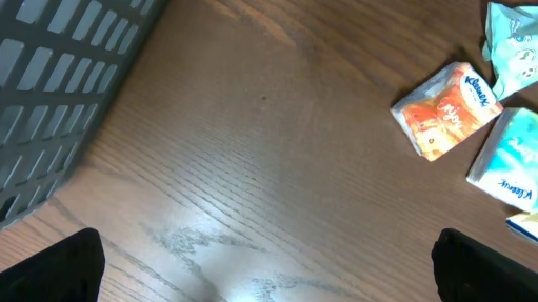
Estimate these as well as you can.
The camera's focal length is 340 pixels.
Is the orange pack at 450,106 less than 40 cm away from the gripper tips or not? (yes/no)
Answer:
Yes
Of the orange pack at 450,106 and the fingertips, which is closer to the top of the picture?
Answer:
The orange pack at 450,106
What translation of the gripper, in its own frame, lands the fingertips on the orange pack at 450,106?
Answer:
15.0 cm right, 3.2 cm down and 18.4 cm forward
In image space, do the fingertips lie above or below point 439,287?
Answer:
Above
